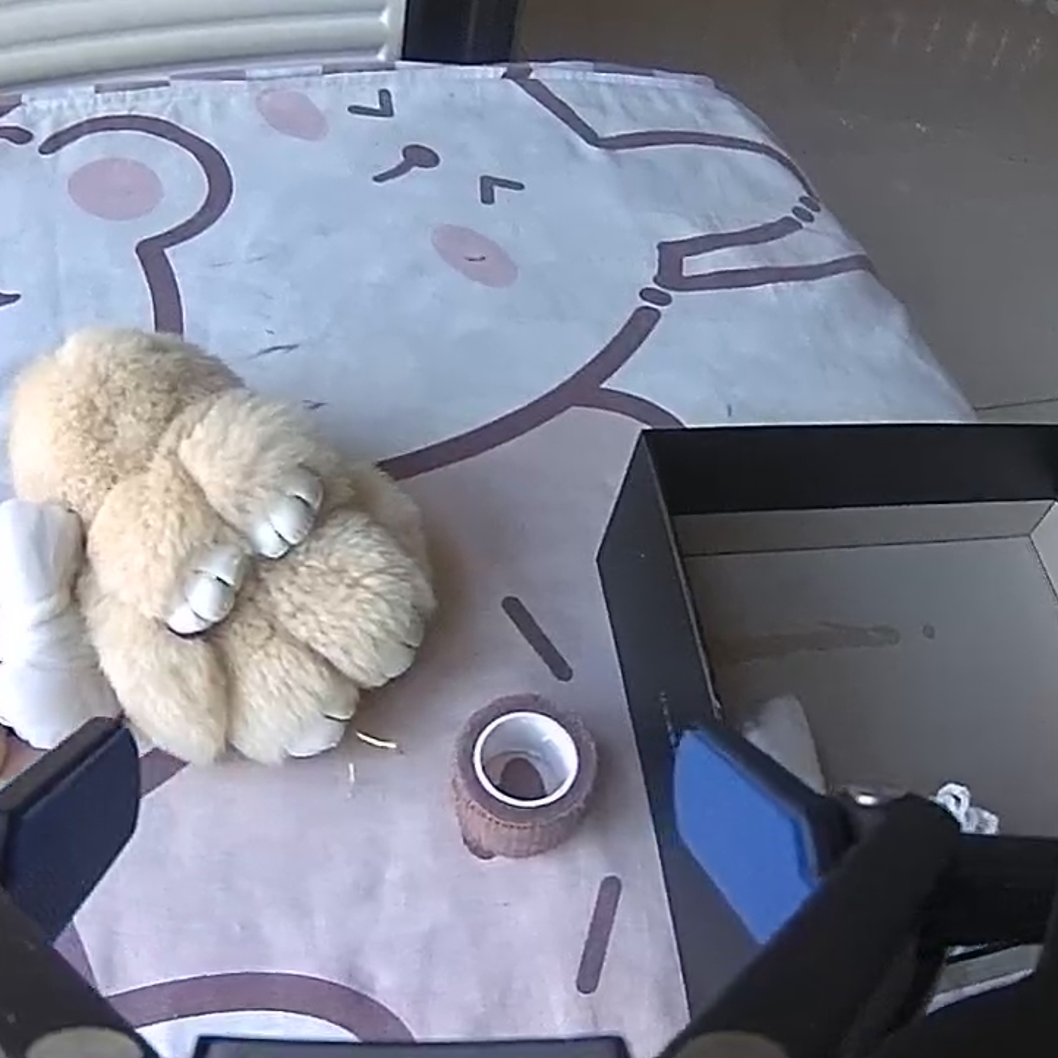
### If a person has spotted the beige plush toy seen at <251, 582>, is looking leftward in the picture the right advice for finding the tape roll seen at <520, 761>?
no

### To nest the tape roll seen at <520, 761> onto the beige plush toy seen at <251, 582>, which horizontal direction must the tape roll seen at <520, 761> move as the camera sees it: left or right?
left

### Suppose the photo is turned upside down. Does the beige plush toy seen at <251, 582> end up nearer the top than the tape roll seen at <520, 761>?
no

